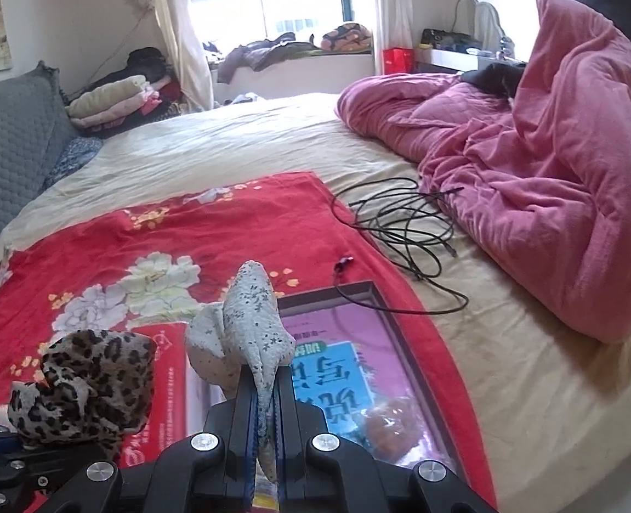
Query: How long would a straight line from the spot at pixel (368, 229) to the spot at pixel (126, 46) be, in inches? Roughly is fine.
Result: 108 in
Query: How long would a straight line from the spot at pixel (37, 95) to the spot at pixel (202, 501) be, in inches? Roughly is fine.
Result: 79 in
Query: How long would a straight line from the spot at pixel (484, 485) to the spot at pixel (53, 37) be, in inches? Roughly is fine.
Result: 121 in
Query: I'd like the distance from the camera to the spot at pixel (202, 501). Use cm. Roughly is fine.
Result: 6 cm
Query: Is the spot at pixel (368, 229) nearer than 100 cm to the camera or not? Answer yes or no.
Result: Yes
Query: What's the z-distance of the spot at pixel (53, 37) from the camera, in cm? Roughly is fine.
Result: 153 cm
